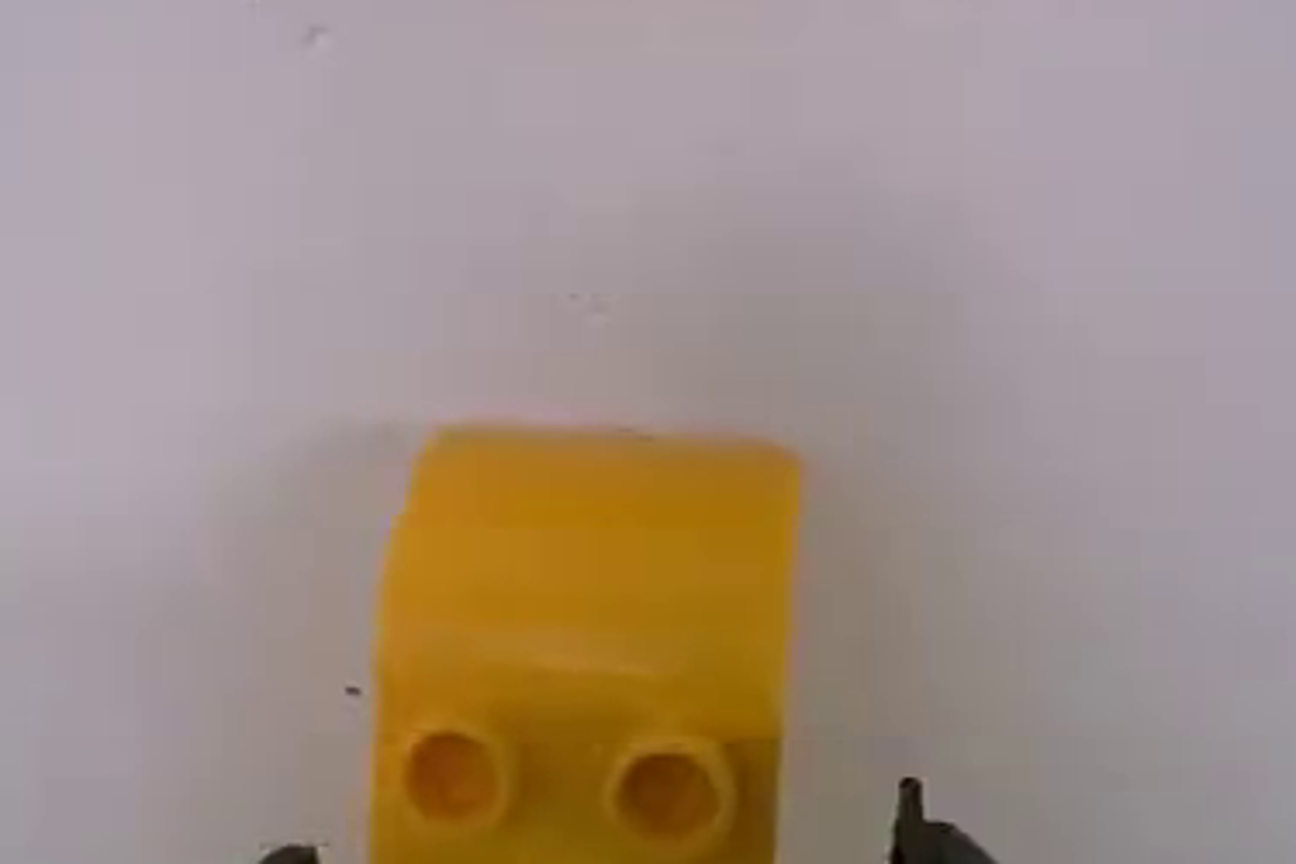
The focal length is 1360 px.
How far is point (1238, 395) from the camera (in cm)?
11.3
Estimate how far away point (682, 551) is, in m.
0.101
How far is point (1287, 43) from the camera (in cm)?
11.1
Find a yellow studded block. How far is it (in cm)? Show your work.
Position in the image: (589, 585)
Endpoints: (376, 785), (776, 809)
Apparent size = √((776 - 376)² + (809 - 785)²) = 401 px
Real size ≈ 2.9 cm
Depth = focal length · real size / apparent size = 1360 · 2.9 / 401 = 9.8 cm
